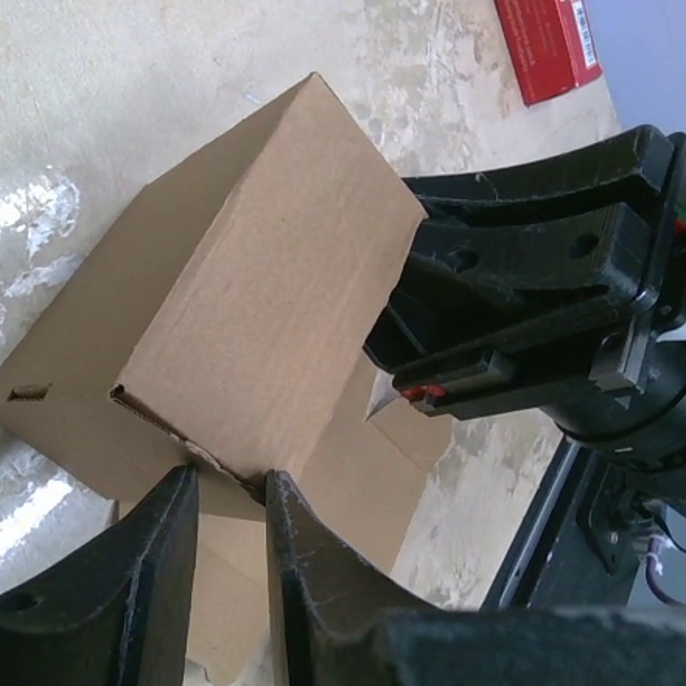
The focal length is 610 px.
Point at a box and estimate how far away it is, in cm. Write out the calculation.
Position in the image: (549, 35)
Opposite edges: (511, 53), (590, 30)
Apparent size = sqrt((590 - 511)**2 + (53 - 30)**2) = 82 px
Real size ~ 5.6 cm
Depth = focal length * real size / apparent size = 610 * 5.6 / 82 = 41.7 cm
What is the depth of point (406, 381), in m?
0.221
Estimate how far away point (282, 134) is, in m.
0.156
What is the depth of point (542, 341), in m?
0.174
